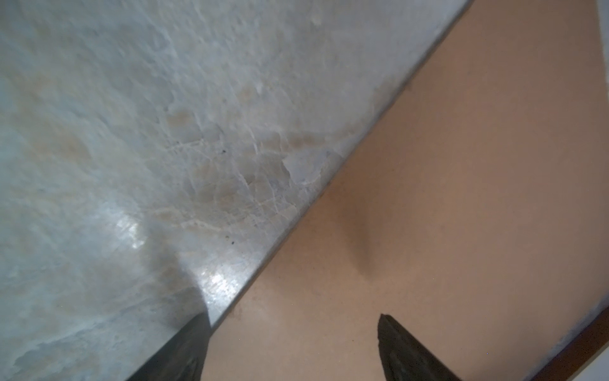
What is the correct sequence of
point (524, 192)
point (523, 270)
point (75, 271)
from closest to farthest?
point (75, 271)
point (524, 192)
point (523, 270)

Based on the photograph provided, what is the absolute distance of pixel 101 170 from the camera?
68 mm

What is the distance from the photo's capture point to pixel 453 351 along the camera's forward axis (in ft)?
0.558

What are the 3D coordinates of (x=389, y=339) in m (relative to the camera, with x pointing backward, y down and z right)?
(-0.083, 0.051, 0.037)

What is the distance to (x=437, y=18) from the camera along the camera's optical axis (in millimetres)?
84

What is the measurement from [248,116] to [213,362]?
108 millimetres

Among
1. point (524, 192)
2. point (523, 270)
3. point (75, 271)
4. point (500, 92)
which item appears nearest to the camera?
point (75, 271)

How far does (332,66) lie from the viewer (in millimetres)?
78

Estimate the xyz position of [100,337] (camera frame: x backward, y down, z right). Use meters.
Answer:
(-0.084, 0.051, -0.077)

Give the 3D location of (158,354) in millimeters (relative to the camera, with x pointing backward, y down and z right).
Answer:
(-67, 45, -43)

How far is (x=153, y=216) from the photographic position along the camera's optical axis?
0.076m

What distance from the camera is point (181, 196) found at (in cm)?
7.7

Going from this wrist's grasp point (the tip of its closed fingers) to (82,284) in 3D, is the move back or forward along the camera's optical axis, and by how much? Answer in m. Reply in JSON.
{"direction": "back", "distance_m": 0.018}

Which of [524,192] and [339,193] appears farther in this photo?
[524,192]

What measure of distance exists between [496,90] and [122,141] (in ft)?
0.519

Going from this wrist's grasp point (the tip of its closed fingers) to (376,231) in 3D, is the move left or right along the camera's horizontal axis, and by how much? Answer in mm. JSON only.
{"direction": "right", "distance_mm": 42}

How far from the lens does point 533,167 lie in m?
0.127

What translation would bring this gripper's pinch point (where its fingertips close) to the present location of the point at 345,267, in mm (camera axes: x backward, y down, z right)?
(-15, -19, 26)

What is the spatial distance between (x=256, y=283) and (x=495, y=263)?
16.4 cm

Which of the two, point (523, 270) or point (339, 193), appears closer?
point (339, 193)

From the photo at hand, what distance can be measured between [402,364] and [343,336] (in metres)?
0.057

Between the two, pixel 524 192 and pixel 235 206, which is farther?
pixel 524 192

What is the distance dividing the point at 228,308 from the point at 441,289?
0.133 metres

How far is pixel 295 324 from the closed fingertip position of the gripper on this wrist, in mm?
20

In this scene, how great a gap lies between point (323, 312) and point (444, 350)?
0.415 feet

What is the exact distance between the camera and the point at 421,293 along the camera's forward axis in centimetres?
13.4

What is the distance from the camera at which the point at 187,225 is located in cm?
8.0
